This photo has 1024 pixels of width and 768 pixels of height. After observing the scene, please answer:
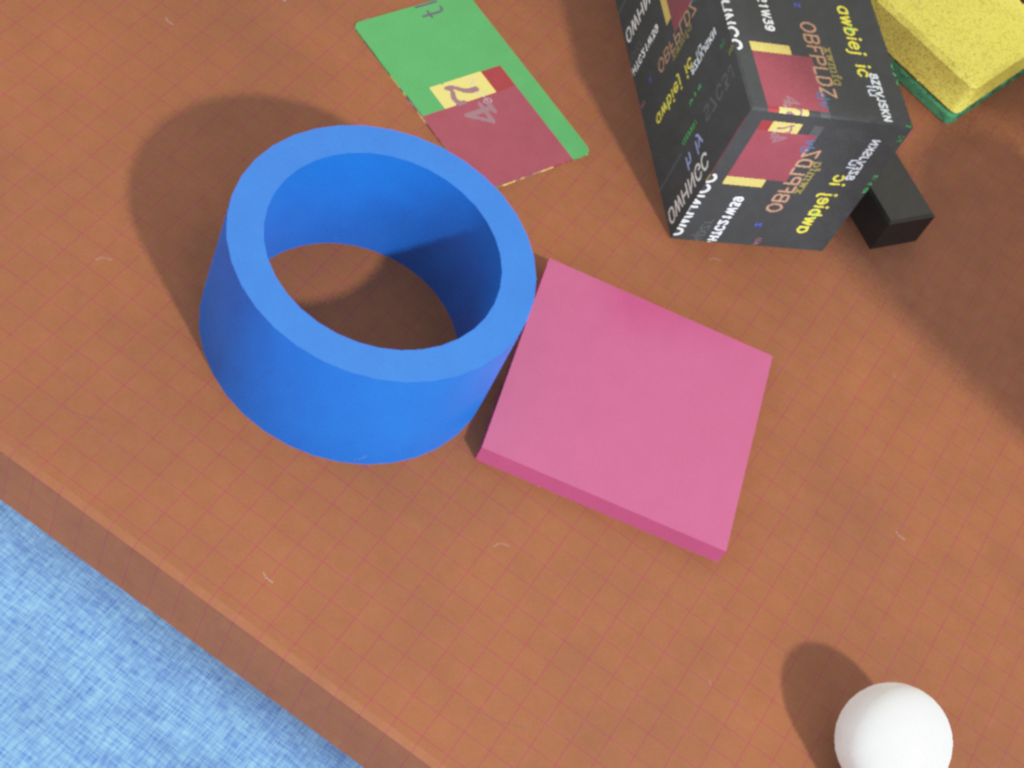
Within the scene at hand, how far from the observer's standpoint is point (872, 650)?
598 millimetres

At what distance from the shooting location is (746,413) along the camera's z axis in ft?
2.057

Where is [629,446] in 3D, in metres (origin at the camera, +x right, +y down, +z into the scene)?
(0.039, 0.021, 0.603)

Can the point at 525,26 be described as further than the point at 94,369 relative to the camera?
Yes

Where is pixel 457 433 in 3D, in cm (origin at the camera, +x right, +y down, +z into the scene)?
(-1.8, 1.6, 59.3)

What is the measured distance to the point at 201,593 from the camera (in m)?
0.536

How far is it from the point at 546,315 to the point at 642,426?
0.168ft

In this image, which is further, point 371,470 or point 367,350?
point 371,470

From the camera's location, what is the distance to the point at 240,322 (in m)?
0.549

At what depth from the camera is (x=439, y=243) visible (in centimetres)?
60.8

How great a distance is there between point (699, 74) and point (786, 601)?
0.192 meters

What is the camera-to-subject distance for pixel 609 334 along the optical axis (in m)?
0.627

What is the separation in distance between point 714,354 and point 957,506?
0.102 metres

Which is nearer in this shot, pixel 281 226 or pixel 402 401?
pixel 402 401

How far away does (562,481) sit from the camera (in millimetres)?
587

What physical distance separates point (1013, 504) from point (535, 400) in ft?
0.600

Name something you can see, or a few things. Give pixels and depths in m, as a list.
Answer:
- card [472,89]: 0.681 m

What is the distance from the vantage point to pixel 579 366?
61.6 centimetres
